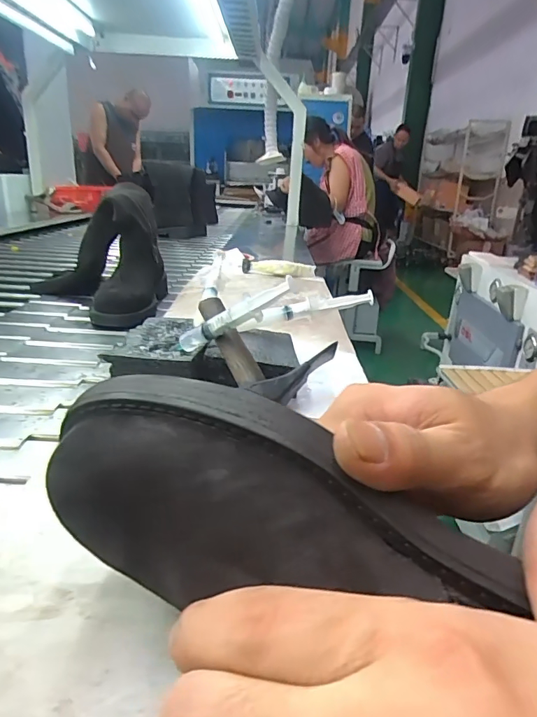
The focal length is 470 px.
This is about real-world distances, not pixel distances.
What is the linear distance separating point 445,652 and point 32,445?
416mm

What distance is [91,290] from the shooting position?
95.1 cm

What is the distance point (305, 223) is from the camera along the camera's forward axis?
2274mm

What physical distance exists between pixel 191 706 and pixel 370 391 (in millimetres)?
136

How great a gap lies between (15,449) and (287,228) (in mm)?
1841

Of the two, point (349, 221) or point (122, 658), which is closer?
point (122, 658)

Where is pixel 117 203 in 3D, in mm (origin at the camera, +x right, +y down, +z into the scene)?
(-259, -265, 803)

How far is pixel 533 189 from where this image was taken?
1.523m

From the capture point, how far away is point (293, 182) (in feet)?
6.804

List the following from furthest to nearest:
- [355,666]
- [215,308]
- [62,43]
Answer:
[62,43], [215,308], [355,666]

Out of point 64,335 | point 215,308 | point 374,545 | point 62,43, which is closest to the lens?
point 374,545

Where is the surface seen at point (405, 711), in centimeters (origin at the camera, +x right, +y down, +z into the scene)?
(2.6, 6.6, 8.8)

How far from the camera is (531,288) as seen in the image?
1.475 m

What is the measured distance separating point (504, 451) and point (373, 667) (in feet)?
0.405

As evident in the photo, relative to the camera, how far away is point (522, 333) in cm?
143.8

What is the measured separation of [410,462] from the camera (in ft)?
0.541

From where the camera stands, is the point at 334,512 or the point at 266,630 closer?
the point at 266,630

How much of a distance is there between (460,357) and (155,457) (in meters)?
1.923

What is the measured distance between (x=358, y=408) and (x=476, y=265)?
1799mm

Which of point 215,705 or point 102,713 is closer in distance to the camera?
point 215,705

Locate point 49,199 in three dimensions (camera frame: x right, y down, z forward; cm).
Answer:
(-102.3, -73.9, 219.3)

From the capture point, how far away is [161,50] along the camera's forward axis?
2.144m

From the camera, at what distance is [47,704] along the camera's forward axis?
0.175m
